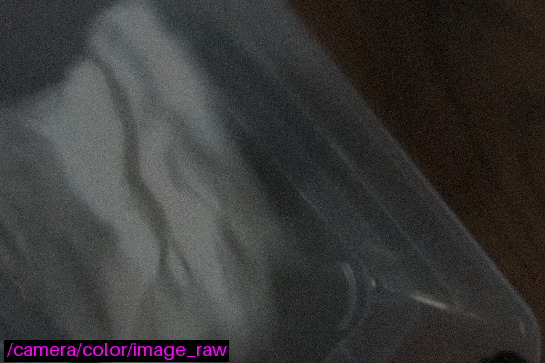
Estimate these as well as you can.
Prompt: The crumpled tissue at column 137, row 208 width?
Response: roughly 10.0 cm

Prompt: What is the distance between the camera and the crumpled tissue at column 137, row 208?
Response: Somewhere near 24.7 cm.

